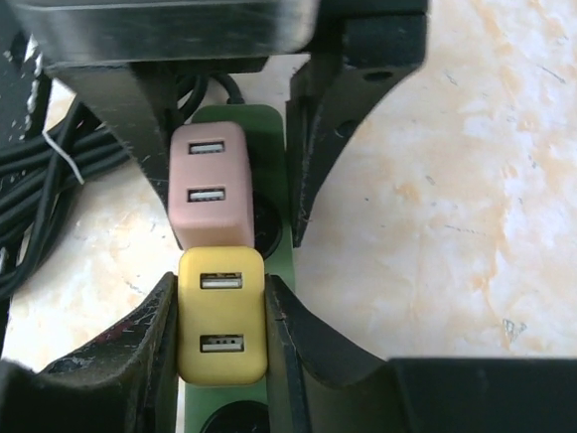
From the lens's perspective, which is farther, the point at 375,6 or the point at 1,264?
the point at 1,264

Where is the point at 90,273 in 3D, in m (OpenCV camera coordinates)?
(-0.107, 0.031, 0.221)

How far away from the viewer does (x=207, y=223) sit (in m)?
0.124

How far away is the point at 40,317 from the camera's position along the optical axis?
0.215 meters

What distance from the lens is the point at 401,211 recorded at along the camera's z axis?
241mm

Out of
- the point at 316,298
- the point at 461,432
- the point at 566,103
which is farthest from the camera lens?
the point at 566,103

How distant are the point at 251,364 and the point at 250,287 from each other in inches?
0.85

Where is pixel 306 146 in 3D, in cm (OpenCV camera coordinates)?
(0.6, -2.5, 15.4)

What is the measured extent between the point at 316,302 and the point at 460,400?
0.197m

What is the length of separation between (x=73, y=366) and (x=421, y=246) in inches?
7.89

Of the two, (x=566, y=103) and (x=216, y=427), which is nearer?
(x=216, y=427)

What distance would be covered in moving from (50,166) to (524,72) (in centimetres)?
26.8

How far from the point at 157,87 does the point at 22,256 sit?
14.8cm

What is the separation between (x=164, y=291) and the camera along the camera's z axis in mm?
122

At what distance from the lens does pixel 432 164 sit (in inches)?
9.74

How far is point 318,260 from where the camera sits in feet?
0.764

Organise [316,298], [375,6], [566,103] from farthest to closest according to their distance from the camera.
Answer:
[566,103] → [316,298] → [375,6]

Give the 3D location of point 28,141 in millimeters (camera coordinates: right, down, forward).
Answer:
(-137, -40, 213)

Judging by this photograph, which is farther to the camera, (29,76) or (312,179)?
(29,76)

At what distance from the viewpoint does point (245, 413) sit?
15.4cm

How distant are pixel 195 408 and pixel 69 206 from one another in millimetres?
137

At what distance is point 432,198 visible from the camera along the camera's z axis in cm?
24.4

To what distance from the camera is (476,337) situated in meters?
0.232
